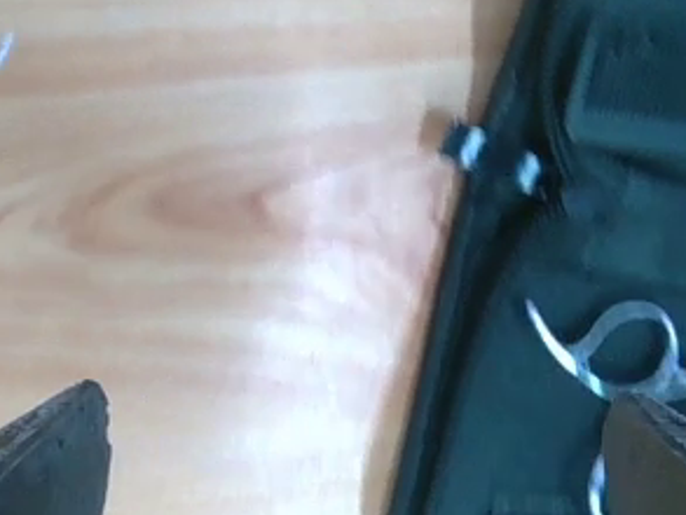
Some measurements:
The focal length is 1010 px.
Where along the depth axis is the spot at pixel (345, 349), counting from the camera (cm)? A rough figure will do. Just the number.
23
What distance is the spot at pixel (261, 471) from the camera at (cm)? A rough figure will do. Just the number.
22
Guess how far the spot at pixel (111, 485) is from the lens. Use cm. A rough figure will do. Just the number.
21
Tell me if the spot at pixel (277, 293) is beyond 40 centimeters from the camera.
Nope
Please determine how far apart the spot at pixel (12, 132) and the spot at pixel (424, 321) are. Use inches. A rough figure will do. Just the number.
4
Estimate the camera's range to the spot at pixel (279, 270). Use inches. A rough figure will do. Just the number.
9
